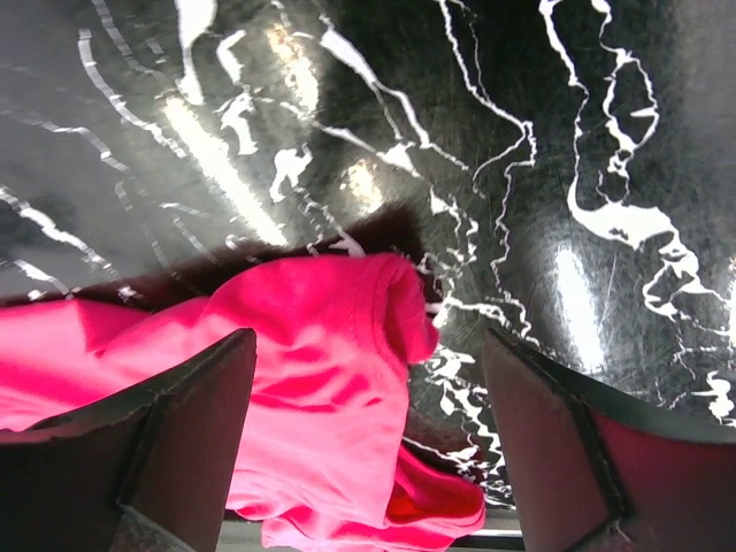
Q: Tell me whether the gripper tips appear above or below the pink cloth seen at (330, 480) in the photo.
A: Above
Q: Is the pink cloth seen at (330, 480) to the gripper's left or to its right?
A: Left
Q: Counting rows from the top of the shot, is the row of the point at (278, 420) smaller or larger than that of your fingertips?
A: Larger
